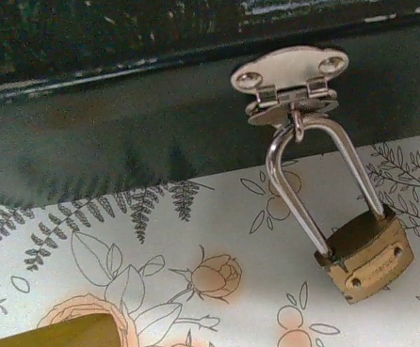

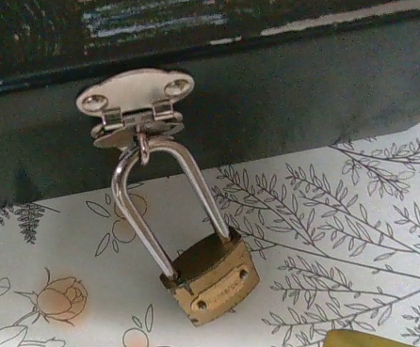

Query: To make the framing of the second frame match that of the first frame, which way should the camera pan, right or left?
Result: left
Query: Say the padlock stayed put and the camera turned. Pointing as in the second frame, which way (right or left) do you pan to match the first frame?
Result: left
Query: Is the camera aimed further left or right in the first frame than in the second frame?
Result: left
